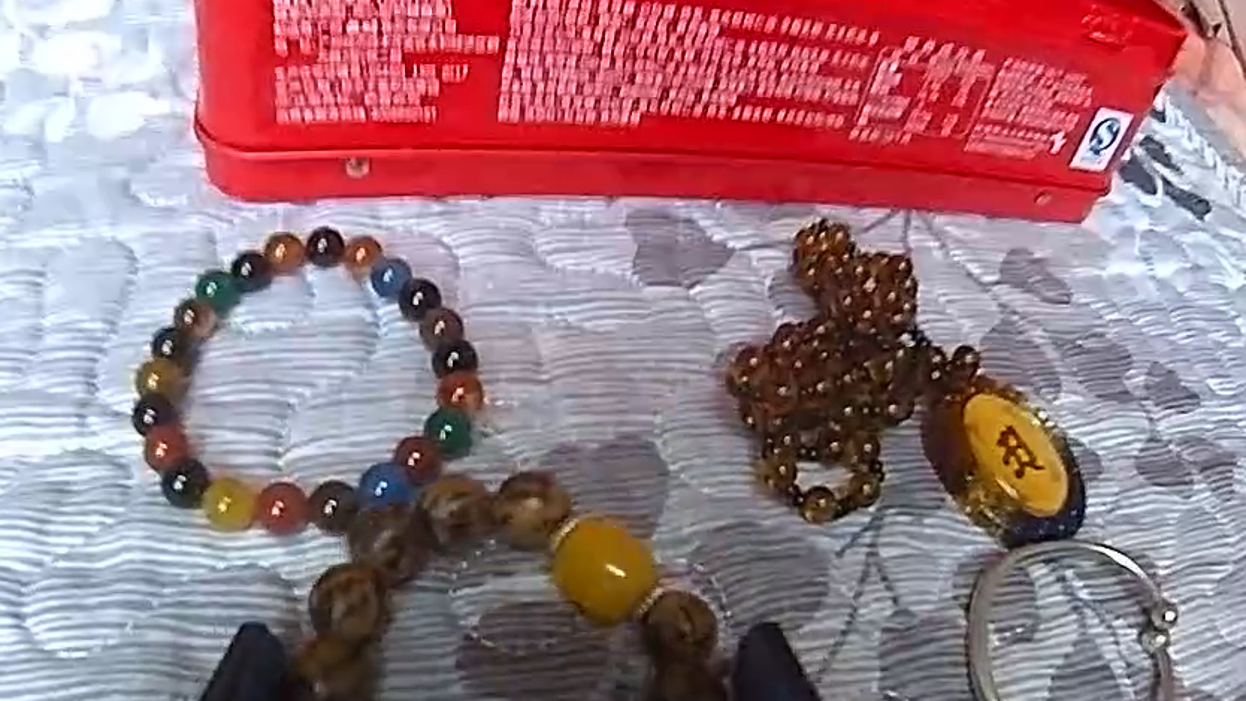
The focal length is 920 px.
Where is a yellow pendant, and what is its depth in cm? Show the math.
Position in the image: (602, 570)
Edge pixels: (560, 535), (642, 603)
Apparent size = sqrt((642 - 560)^2 + (603 - 535)^2) = 107 px
Physical size ≈ 1.6 cm
Depth = focal length * physical size / apparent size = 920 * 1.6 / 107 = 13.8 cm
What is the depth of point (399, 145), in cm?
18.1
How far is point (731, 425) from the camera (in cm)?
16.4
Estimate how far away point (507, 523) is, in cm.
14.2
